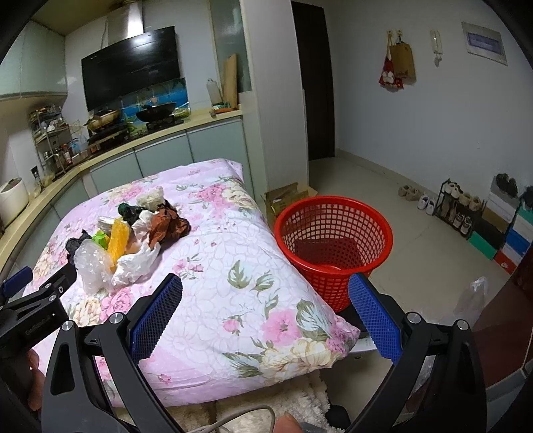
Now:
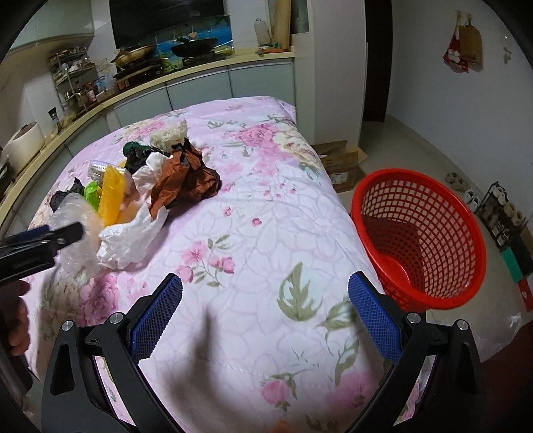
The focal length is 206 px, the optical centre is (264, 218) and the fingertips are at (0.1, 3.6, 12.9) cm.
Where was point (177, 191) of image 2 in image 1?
[165, 233]
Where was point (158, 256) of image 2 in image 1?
[157, 271]
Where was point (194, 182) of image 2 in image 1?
[174, 227]
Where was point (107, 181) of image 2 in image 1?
[116, 229]
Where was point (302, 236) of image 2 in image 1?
[239, 247]
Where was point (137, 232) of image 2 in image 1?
[143, 257]
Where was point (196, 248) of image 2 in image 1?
[180, 263]
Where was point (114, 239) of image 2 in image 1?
[129, 262]
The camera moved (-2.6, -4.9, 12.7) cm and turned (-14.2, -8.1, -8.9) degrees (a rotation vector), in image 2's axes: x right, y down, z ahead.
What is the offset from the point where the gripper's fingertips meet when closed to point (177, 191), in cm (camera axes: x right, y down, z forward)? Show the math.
Same point in image 1: (165, 233)
Lens distortion: too large to triangulate
Depth ~ 19.1 cm
Right of the camera ~ -8.7 cm
Down from the camera ~ -2.7 cm
Offset = (right, down, depth) - fingertips = (-8.7, -2.7, 19.1) - (0.1, 3.6, 12.9) = (-8.8, -6.3, 6.2) cm
If I closed now, would that point be between the fingertips? no
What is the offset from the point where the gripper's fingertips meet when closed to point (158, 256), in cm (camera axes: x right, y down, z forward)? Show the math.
Same point in image 1: (157, 271)
Lens distortion: large, but it has little effect on this depth
With the camera's turn undone = (157, 271) rotated by (14.2, 8.1, 8.9) degrees = (191, 204)
Disparity in y = 204 - 256 = -52 px
Pixels from centre = 204 - 218 = -14 px
Depth = (focal length * move down - pixels from centre * move ahead) / disparity = (206 * (-4.9) - (-14) * 12.7) / (-52) = (-1009.4 - (-177.8)) / (-52) = -831.6 / (-52) = 16.0 cm
Right of the camera ~ -9.3 cm
Down from the camera ~ 3.3 cm
Offset = (right, down, depth) - fingertips = (-9.3, 3.3, 16.0) - (0.1, 3.6, 12.9) = (-9.4, -0.3, 3.1) cm
If I closed now, would that point be between the fingertips? no
